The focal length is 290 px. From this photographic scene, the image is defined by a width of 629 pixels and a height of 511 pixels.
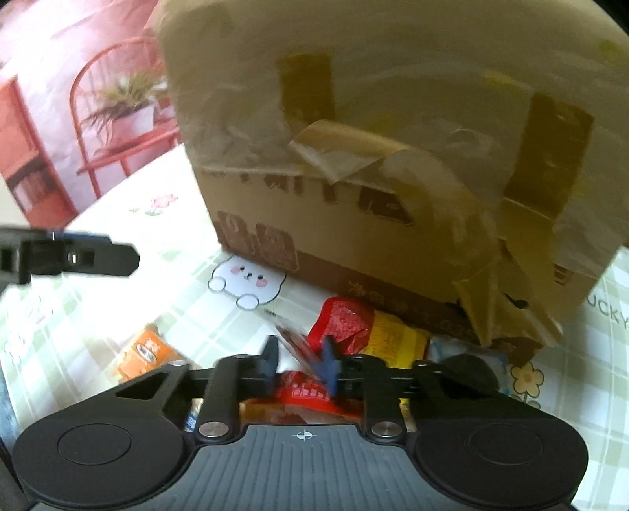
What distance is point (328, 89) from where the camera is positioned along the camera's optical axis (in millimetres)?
112

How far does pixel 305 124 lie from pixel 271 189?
0.064 m

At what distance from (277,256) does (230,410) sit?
194 mm

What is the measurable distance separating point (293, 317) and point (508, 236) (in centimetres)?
18.1

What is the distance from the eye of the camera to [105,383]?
21.6cm

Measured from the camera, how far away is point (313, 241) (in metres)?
0.208

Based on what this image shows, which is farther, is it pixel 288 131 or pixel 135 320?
pixel 135 320

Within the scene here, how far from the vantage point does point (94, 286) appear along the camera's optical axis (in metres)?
0.307

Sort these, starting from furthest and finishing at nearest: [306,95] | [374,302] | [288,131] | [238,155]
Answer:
[374,302]
[238,155]
[288,131]
[306,95]

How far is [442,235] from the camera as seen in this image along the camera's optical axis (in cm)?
13.9

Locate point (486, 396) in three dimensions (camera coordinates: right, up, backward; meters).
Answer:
(0.050, -0.033, -0.063)

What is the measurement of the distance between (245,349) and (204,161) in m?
0.151

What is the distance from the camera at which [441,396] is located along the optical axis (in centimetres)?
6.5

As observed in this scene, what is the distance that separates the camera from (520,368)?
178mm

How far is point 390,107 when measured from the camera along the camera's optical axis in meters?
0.104

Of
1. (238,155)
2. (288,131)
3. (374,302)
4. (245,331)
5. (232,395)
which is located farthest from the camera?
(245,331)

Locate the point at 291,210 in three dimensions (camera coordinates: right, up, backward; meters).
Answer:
(-0.007, 0.041, -0.196)

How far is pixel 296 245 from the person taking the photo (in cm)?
22.6

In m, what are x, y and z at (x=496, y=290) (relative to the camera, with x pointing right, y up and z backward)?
(0.106, -0.010, -0.135)

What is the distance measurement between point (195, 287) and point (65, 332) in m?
0.183

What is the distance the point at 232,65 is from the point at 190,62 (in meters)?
0.036

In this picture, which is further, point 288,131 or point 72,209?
point 72,209

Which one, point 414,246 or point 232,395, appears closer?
point 232,395
